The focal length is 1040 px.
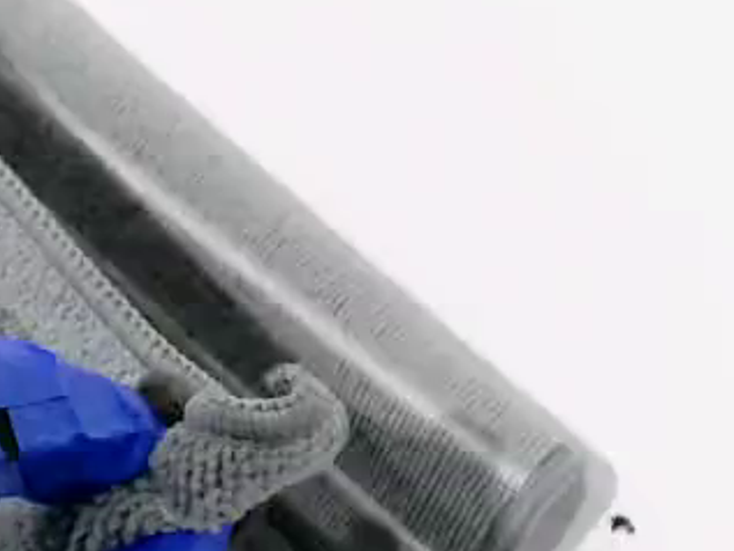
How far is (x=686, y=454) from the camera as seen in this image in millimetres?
164

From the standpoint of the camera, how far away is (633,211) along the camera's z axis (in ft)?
0.53

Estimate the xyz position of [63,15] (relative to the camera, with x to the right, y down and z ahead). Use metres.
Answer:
(-0.055, -0.047, 0.191)

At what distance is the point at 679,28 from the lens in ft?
0.50

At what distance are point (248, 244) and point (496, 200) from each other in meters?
0.04

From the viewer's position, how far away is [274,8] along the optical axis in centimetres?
17.6

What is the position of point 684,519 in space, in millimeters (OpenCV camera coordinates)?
(50, 39, 166)

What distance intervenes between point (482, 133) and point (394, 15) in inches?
0.90

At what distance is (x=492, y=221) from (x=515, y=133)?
0.01 metres

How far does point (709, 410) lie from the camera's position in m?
0.16

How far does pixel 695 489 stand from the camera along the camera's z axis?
164 mm

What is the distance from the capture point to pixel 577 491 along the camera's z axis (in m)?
0.17

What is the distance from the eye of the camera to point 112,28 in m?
0.19

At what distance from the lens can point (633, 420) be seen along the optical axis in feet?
0.55

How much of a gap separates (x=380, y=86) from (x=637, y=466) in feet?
0.24

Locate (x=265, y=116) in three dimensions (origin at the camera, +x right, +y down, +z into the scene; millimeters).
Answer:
(-17, -27, 181)
